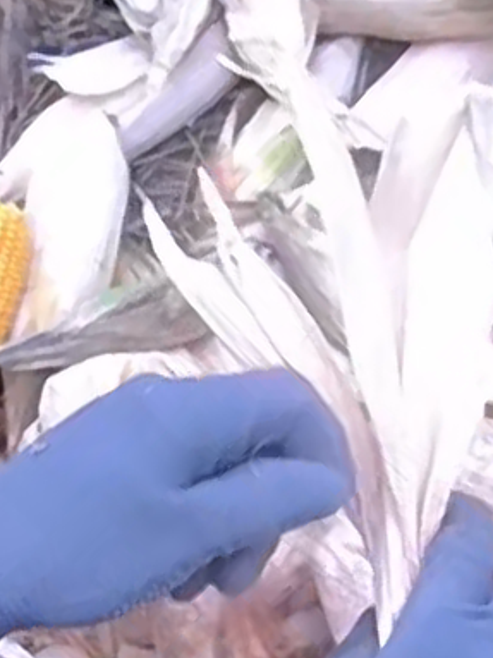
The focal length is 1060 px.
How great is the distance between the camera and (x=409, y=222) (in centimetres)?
38.4

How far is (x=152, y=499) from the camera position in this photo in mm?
308

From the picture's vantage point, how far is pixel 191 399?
0.325m

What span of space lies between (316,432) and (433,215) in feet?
0.318

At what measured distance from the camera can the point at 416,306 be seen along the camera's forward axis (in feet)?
1.246

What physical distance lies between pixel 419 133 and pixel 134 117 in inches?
20.06

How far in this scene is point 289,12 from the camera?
86.2cm

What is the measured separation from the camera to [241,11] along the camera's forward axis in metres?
0.869

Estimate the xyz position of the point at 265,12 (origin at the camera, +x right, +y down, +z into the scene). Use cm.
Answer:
(1.4, -24.1, 86.4)

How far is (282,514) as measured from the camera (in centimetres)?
32.3

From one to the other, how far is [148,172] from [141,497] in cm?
63.1

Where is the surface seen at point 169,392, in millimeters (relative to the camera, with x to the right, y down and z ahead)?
(-24, 20, 326)

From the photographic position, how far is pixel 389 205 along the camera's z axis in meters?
0.384

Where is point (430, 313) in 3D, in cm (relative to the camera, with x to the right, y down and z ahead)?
(6.5, -0.5, 37.9)

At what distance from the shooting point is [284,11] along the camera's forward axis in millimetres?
862
